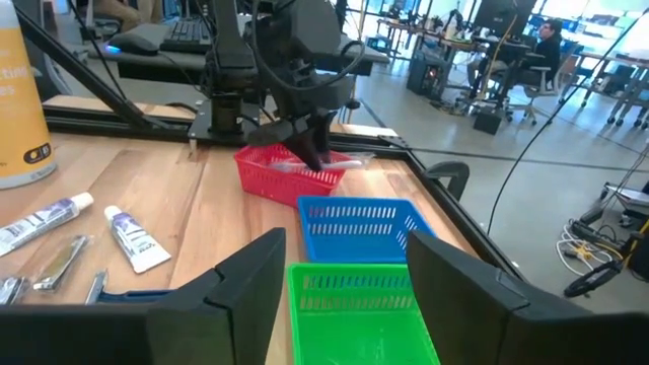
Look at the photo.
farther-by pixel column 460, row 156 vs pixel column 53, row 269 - 2.8 meters
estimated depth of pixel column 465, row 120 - 4.1 meters
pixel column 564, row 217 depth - 2.4 meters
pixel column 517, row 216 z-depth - 2.3 meters
